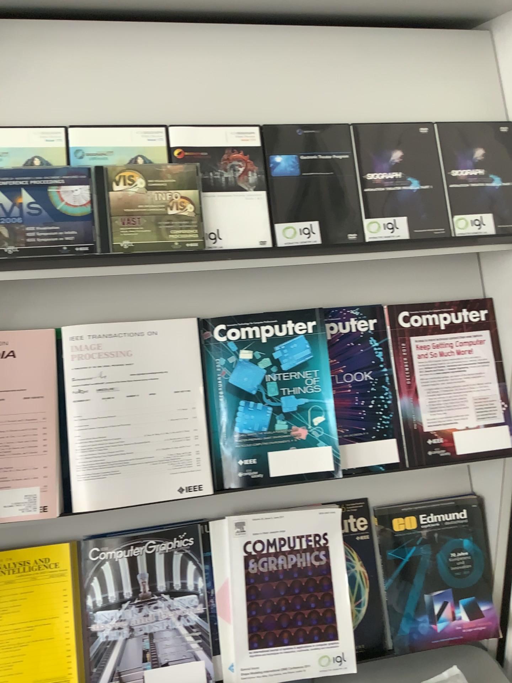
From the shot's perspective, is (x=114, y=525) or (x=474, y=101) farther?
(x=114, y=525)

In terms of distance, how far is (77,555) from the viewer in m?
0.97

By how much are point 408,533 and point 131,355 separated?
0.62 metres

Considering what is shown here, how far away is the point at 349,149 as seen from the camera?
2.81 ft

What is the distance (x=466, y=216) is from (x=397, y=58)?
0.28 metres

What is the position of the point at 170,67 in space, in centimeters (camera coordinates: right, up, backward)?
(-13, 40, -84)

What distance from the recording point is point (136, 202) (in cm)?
78

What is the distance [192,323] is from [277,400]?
0.61 ft

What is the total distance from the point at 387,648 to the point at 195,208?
863 mm

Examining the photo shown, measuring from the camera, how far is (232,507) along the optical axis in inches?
39.8

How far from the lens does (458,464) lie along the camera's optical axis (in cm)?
108

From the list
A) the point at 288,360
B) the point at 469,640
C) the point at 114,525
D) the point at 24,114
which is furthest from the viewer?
the point at 469,640

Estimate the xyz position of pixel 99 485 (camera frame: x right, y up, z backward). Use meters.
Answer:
(-0.23, -0.22, -0.83)

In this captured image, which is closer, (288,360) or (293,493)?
(288,360)

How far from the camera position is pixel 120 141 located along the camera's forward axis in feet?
2.61

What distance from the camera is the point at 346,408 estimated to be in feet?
3.07

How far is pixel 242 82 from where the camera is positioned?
860 millimetres

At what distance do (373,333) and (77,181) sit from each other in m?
0.52

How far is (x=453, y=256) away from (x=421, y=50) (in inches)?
13.7

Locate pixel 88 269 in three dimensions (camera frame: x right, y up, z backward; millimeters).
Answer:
(-237, 92, -807)

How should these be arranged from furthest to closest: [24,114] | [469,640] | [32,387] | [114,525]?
1. [469,640]
2. [114,525]
3. [32,387]
4. [24,114]

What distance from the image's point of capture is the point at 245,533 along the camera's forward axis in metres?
1.00

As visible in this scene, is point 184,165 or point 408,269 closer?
point 184,165
